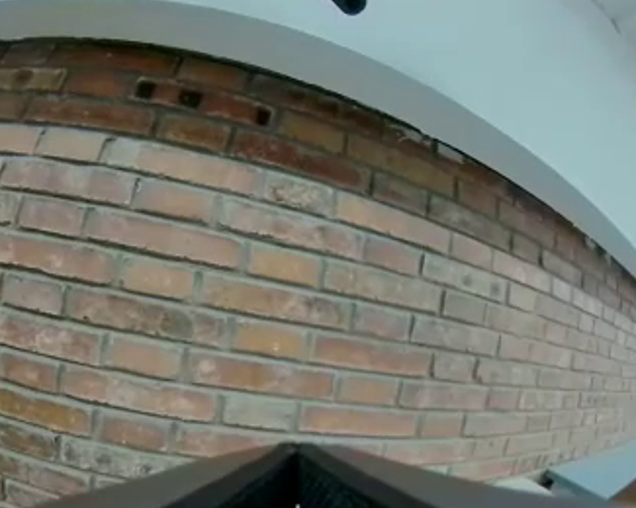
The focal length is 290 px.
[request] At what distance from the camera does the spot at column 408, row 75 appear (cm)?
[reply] 37.9
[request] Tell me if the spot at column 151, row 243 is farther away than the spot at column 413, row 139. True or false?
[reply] false
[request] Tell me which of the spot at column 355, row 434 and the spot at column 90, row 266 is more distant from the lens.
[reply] spot at column 355, row 434
